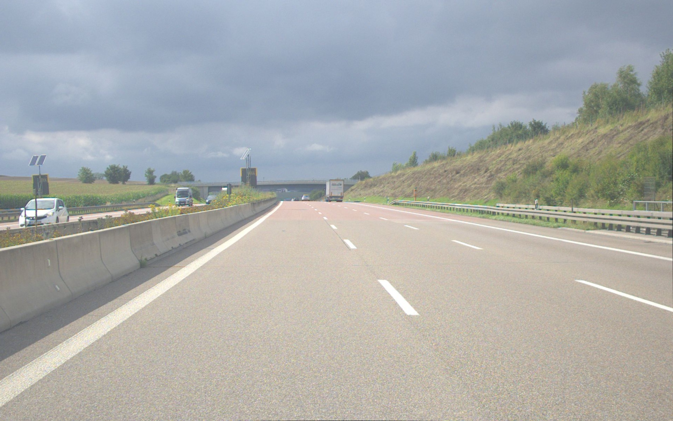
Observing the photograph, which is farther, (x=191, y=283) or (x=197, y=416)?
(x=191, y=283)

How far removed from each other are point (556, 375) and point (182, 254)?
18.6 m

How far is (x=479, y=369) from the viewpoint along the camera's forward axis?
34.4 ft

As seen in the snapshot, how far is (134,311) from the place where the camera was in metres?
15.1

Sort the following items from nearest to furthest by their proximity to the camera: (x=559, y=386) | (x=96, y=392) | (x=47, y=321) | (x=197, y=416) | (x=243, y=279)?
1. (x=197, y=416)
2. (x=96, y=392)
3. (x=559, y=386)
4. (x=47, y=321)
5. (x=243, y=279)

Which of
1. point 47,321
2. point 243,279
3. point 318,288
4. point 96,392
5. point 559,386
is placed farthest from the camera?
point 243,279

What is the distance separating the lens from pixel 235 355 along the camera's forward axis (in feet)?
37.0

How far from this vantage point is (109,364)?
10.6m

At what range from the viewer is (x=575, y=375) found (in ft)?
33.7

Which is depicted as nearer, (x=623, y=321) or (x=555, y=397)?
(x=555, y=397)

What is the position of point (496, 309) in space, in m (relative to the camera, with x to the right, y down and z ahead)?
(2.15, 1.37, 15.94)

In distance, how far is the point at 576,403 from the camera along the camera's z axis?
28.9 ft

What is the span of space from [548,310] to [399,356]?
16.9 ft

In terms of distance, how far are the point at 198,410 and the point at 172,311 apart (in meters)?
6.81

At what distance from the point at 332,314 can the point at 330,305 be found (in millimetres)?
1269

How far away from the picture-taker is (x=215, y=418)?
8115mm

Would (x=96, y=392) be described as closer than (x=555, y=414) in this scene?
No

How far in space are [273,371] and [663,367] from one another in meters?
3.54

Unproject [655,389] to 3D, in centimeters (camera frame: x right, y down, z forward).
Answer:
(257, 146, 962)

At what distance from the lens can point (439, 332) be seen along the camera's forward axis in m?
13.4

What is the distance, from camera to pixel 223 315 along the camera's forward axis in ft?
48.6

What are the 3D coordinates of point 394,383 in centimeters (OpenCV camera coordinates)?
(49, 143, 980)

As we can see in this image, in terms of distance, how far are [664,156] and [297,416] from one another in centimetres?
5475
